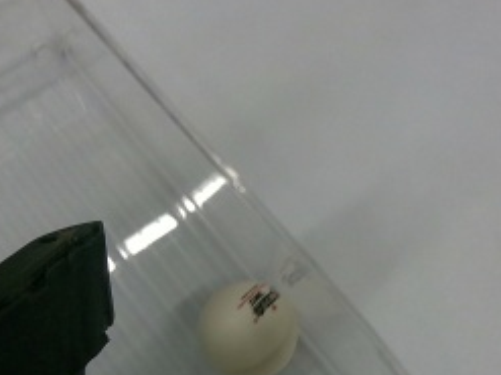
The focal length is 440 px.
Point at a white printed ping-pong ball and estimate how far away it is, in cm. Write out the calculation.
Position in the image: (248, 319)
Edges: (199, 331), (297, 331)
Span in pixels = 297 - 199 = 98 px
True span ≈ 3.7 cm
Distance from the camera = focal length × true span / span in pixels = 440 × 3.7 / 98 = 16.6 cm
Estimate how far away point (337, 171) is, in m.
0.231
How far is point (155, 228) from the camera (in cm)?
21.3
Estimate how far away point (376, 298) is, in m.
0.213
